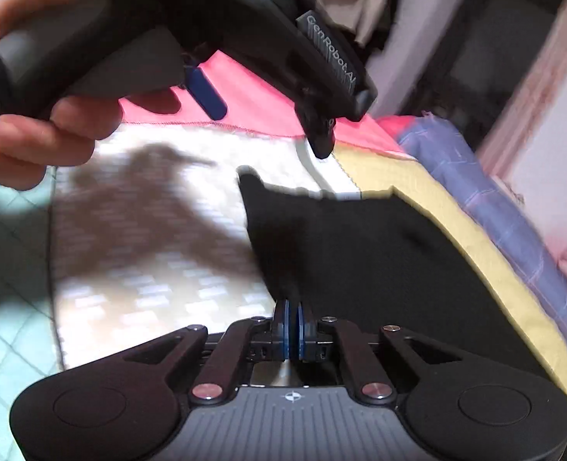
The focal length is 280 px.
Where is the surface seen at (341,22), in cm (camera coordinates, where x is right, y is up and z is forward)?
(39.2, 144.8, 161.3)

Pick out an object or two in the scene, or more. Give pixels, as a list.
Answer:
- flat black knit pants (363,249)

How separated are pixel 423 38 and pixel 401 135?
1172 mm

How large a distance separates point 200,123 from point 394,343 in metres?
0.30

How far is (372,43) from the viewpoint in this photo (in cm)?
165.0

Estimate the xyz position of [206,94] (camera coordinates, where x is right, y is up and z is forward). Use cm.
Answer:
(-6.7, 11.8, 22.8)

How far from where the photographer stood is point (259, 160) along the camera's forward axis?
0.31 meters

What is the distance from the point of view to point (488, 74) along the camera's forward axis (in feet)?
4.43

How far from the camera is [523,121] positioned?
3.514 feet

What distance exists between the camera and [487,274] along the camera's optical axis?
334 millimetres

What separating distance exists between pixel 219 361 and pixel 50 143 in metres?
0.12

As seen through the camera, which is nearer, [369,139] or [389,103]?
[369,139]

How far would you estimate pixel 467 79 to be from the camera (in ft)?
4.85

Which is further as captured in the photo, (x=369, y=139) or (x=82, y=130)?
(x=369, y=139)

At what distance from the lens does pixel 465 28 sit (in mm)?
1373

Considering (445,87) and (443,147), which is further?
(445,87)

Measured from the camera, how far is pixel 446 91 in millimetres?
1597

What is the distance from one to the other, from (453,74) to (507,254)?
1508mm
